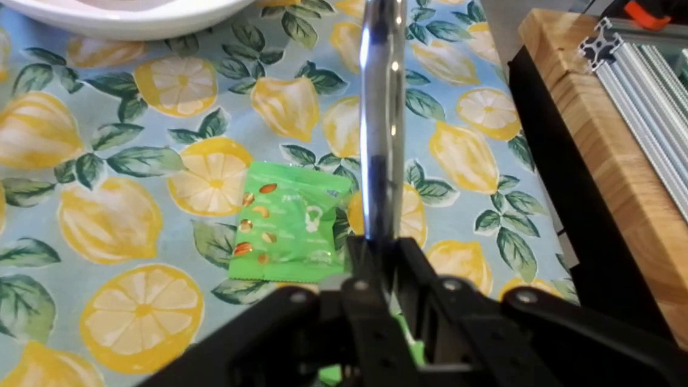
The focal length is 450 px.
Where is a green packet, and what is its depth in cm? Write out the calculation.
Pixel: (294, 195)
Edge pixels: (238, 219), (332, 227)
Span in the image = √((332 - 238)² + (227 - 219)²) = 94 px
Real span ≈ 7.5 cm
Depth = focal length · real span / span in the image = 450 · 7.5 / 94 = 35.9 cm
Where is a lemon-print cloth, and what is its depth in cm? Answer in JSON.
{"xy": [95, 141], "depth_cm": 36.7}
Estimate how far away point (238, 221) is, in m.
0.36
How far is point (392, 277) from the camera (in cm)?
16.8
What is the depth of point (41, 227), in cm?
32.3
